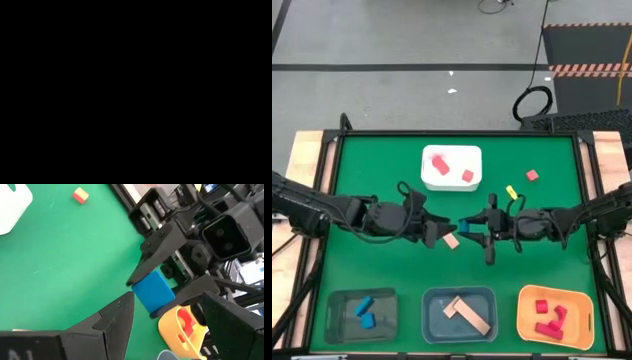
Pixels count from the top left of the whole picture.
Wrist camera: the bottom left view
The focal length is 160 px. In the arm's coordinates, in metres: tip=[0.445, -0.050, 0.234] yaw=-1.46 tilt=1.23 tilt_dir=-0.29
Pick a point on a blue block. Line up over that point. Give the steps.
Blue block: at (152, 291)
Spot straight below the gripper: (44, 355)
Gap right in the image ≈ 0.014 m
Gap up in the image ≈ 0.027 m
Image right, in the arm's axes = (cos(yaw), sin(yaw)) = (cos(-1.46), sin(-1.46)) = (0.111, -0.994)
Image up, in the arm's axes = (-sin(yaw), cos(yaw)) = (0.994, 0.111)
Move = gap right × image right + gap up × image up = 0.014 × (0.111, -0.994) + 0.027 × (0.994, 0.111) = (0.028, -0.011) m
Target = tip + move = (0.445, -0.050) + (0.028, -0.011) = (0.473, -0.061) m
Length of the move = √(0.028² + (-0.011)²) = 0.030 m
Lined up to begin with (within 0.02 m)? 0.030 ≥ 0.02, so no
